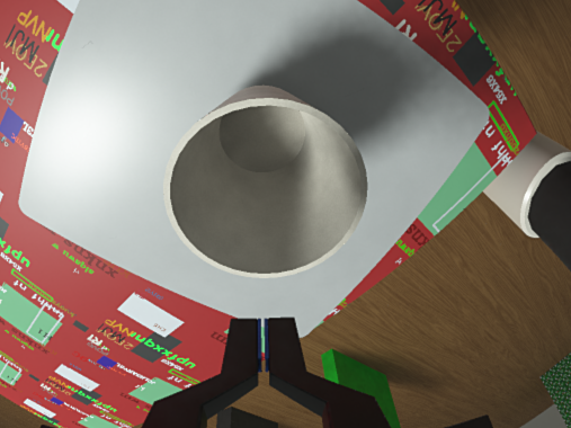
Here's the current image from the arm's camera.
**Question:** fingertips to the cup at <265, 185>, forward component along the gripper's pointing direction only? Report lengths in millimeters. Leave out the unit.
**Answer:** 125

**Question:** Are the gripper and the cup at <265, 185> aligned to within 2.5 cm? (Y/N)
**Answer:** Y

